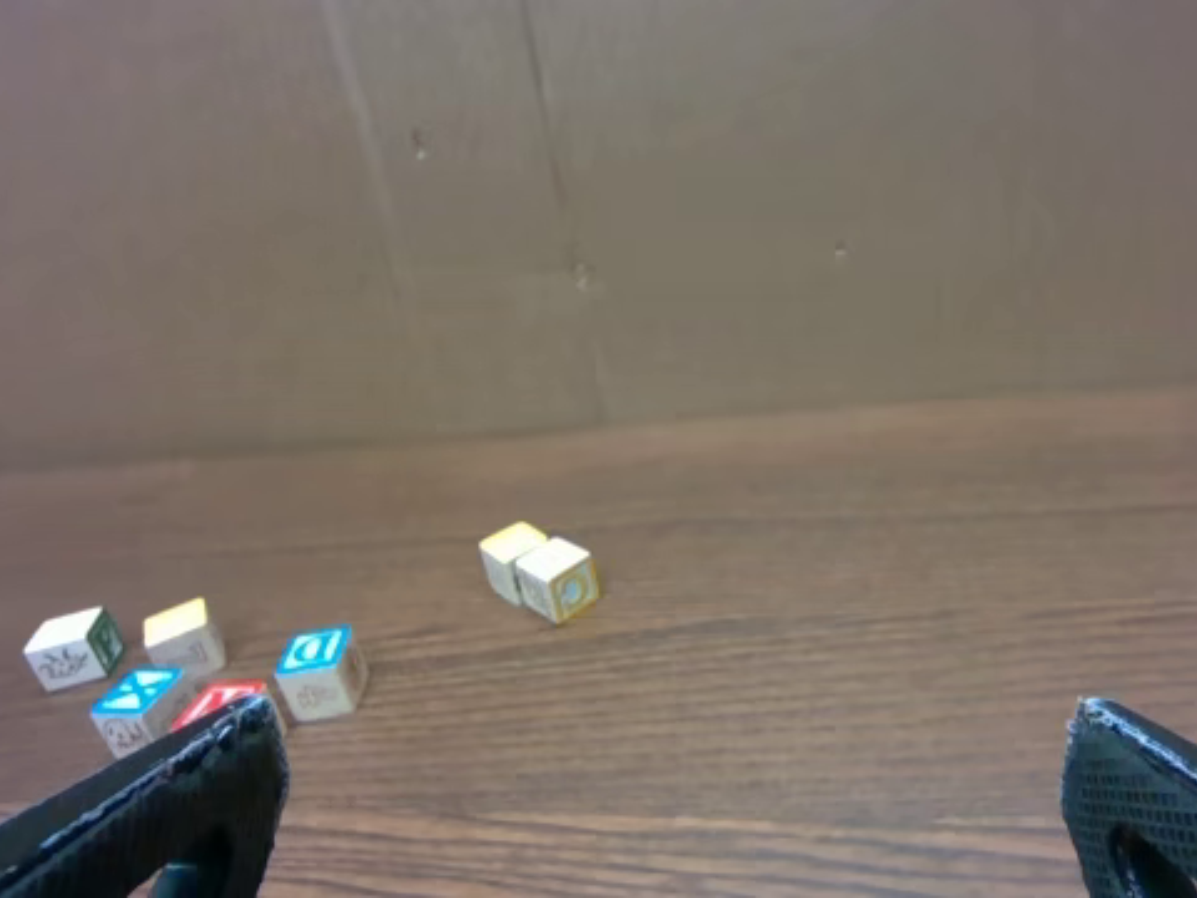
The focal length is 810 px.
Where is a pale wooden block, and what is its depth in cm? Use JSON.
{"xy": [135, 712], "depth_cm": 36.7}
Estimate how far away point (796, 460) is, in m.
0.558
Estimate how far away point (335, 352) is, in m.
0.673
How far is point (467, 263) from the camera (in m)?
0.624
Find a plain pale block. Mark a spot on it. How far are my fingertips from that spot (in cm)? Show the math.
Where the fingertips would meet: pixel (666, 742), depth ≈ 9.5 cm
Plain pale block: pixel (73, 647), depth ≈ 43.3 cm
Forward = object depth - fingertip depth = 43.3 - 9.5 = 33.8 cm
Right of the fingertips ≈ -32.2 cm
Down from the fingertips ≈ 7.4 cm
Total distance = sqrt(forward^2 + right^2 + down^2) = sqrt(33.8^2 + (-32.2)^2 + 7.4^2) = 47.3 cm
